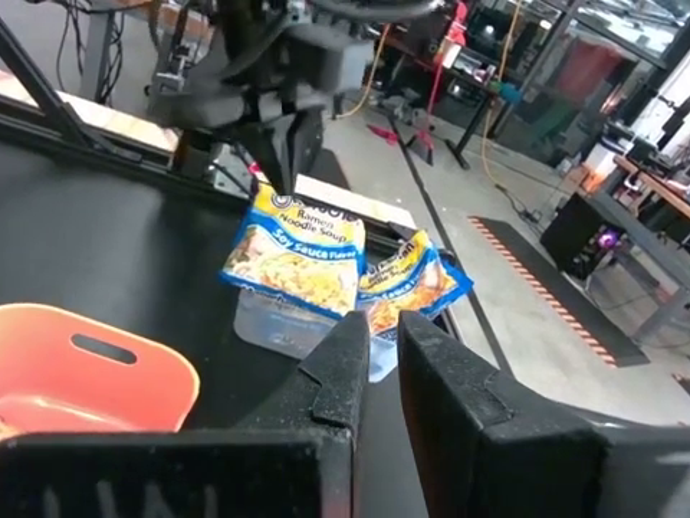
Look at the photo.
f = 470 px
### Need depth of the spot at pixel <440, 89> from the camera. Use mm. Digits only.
4192

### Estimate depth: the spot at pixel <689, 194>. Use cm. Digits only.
288.8

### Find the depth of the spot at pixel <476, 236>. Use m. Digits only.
3.200

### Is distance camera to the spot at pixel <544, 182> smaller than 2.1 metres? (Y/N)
N

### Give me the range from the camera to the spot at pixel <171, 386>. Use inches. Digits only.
12.9

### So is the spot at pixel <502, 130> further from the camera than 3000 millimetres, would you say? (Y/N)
Y

